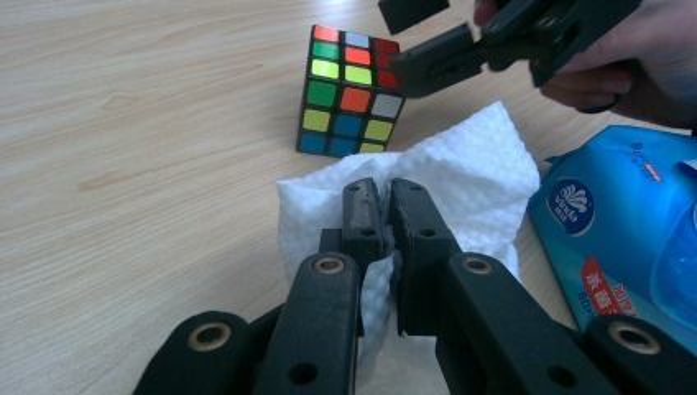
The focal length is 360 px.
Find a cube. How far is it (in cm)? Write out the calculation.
Position in the image: (352, 106)
Endpoints: (305, 88), (402, 101)
Size in pixels = √((402 − 305)² + (101 − 88)²) = 98 px
True size ≈ 5.4 cm
Depth = focal length × true size ÷ size in pixels = 360 × 5.4 ÷ 98 = 19.8 cm
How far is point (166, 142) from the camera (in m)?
0.210
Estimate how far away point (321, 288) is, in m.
0.065
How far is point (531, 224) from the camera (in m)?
0.232
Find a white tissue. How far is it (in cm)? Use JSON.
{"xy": [470, 163], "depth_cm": 10.1}
